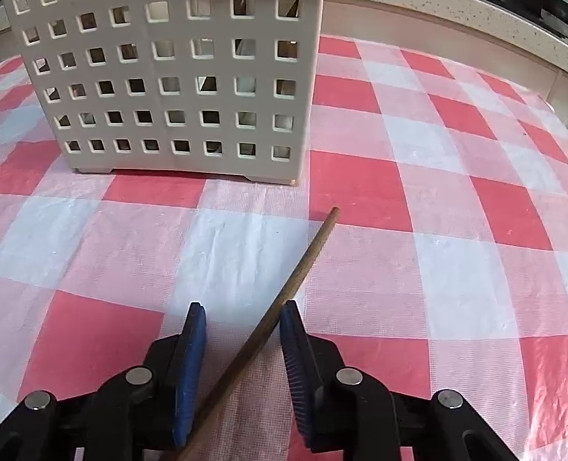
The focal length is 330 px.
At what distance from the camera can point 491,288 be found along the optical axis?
0.482 feet

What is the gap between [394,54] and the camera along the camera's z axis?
33.3cm

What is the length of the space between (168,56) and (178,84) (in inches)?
0.57

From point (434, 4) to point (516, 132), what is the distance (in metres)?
0.174

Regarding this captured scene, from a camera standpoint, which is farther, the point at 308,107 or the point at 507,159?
the point at 507,159

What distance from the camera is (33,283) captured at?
12.7cm

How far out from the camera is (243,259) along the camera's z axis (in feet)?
0.483

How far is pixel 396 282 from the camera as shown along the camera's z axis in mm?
146

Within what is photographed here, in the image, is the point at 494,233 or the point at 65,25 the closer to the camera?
the point at 65,25

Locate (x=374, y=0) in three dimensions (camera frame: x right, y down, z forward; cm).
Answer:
(11.0, -25.6, 30.1)

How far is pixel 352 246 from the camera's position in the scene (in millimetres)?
157

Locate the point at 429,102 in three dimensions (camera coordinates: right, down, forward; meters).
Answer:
(0.131, -0.111, 0.261)

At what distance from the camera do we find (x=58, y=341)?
0.112 m

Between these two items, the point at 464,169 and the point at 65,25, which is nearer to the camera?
the point at 65,25

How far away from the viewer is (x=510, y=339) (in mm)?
129

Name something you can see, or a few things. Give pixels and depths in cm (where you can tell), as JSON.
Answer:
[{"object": "beige perforated utensil basket", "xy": [163, 58], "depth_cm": 12.0}, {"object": "brown wooden chopstick", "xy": [282, 292]}]

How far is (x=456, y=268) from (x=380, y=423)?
11.3cm

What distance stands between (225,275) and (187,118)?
74 millimetres
